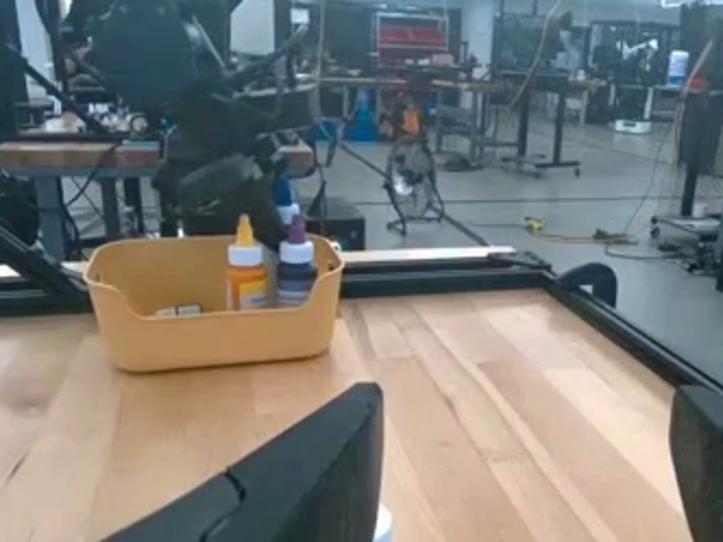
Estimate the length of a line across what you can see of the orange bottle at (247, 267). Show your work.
Physical size ≈ 7.6 cm
Opposite edges: (247, 216), (247, 308)
Apparent size = 308 - 216 = 92 px
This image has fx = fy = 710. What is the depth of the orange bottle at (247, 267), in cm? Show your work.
Distance from the camera = focal length * physical size / apparent size = 710 * 7.6 / 92 = 58.7 cm
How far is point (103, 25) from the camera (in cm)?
47.2
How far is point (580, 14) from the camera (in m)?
4.75
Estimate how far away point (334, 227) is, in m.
2.86
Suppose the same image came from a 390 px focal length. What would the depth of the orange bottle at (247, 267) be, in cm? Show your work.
Distance from the camera = focal length * physical size / apparent size = 390 * 7.6 / 92 = 32.2 cm
